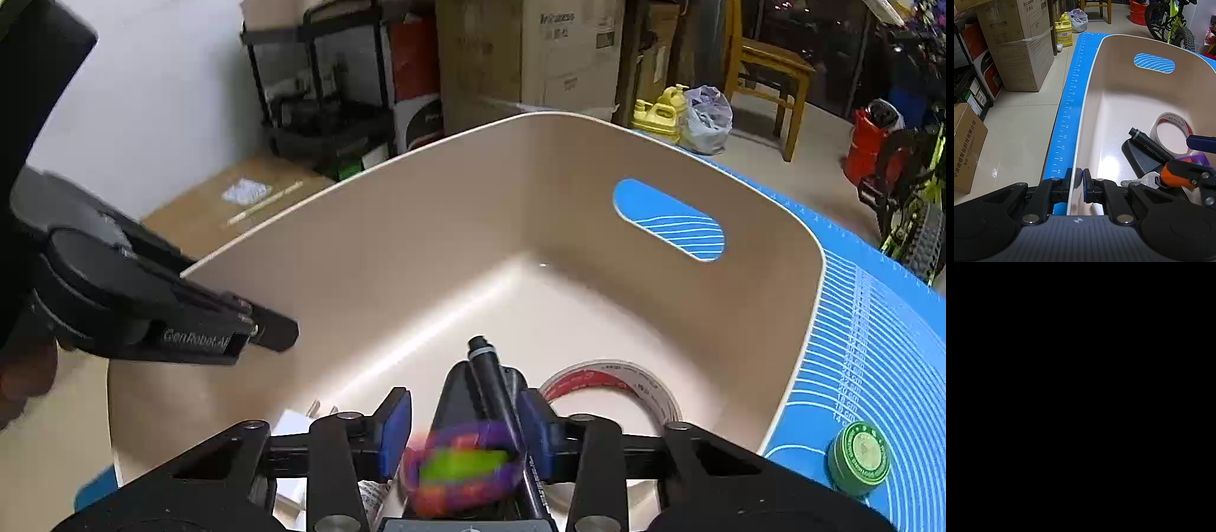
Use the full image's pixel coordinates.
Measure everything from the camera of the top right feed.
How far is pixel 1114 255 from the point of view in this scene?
40 millimetres

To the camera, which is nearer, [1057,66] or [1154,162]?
[1154,162]

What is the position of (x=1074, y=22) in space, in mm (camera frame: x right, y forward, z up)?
(-98, 1338, 1087)

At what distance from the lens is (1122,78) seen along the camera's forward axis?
28.7 cm

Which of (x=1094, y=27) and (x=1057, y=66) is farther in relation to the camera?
(x=1094, y=27)

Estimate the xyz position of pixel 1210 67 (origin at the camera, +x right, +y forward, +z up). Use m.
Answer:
(0.216, 0.197, 0.109)

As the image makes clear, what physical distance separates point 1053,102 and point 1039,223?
0.895 m

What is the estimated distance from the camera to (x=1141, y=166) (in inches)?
8.46

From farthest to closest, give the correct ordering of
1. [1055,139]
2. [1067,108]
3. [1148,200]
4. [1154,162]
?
[1067,108] → [1055,139] → [1154,162] → [1148,200]

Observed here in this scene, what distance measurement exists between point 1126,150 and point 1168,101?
6.12 inches

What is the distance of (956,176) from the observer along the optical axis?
0.522 m

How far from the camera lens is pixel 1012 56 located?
739mm

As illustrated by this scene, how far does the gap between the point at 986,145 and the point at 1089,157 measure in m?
0.766

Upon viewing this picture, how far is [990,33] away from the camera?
23.74 inches

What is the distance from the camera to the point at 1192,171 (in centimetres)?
12.0

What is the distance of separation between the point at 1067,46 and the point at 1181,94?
124.7 centimetres

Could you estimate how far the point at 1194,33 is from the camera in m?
0.991
